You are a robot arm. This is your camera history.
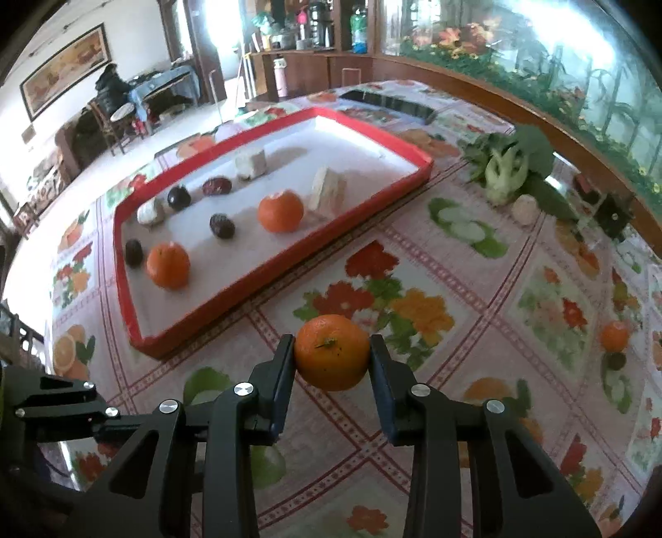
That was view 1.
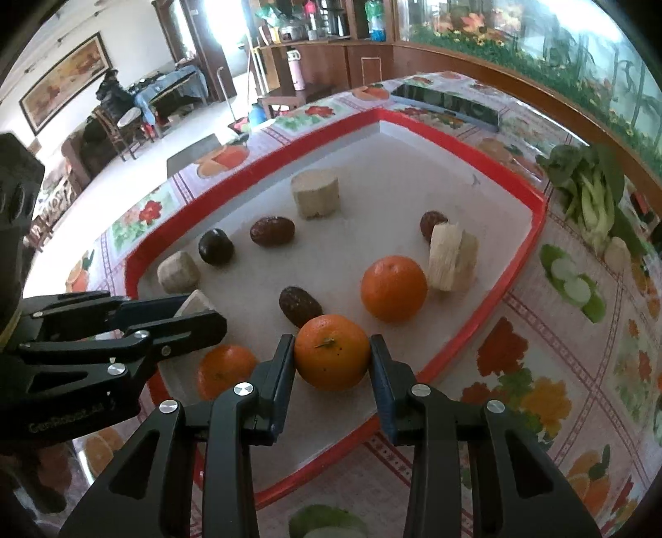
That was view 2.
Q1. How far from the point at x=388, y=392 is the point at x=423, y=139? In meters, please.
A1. 0.231

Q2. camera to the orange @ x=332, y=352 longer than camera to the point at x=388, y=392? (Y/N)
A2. Y.

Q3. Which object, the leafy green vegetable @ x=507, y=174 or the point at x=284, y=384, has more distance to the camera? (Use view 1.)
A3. leafy green vegetable @ x=507, y=174

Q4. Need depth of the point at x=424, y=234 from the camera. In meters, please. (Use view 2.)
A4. 0.161

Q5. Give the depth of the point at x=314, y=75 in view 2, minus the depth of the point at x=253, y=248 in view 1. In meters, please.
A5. 0.960

